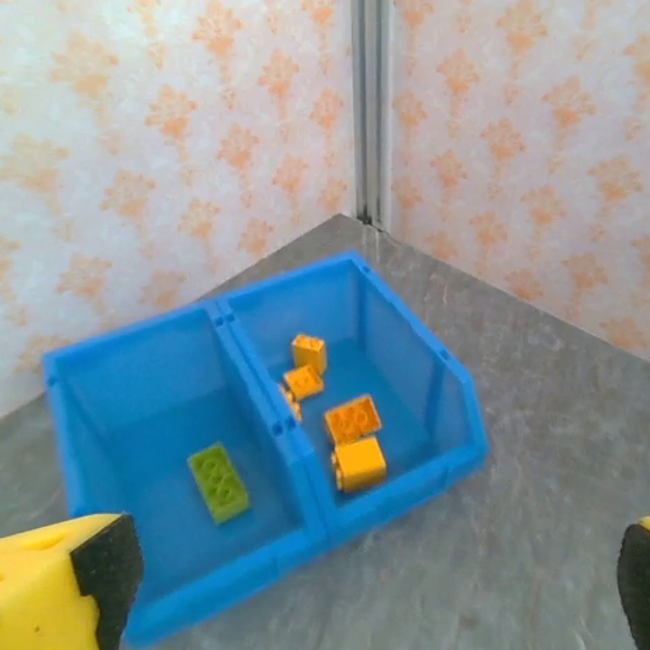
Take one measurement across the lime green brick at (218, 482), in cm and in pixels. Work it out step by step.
Real span ≈ 3.4 cm
Edges: (201, 492), (237, 473)
Span in pixels = sqrt((237 - 201)^2 + (492 - 473)^2) = 41 px
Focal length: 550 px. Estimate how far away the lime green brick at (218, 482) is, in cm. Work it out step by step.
Depth = focal length * real span / span in pixels = 550 * 3.4 / 41 = 45.6 cm
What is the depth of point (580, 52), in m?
0.541
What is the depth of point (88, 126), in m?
0.506
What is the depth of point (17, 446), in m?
0.535
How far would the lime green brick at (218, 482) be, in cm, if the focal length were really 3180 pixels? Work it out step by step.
Depth = focal length * real span / span in pixels = 3180 * 3.4 / 41 = 263.7 cm
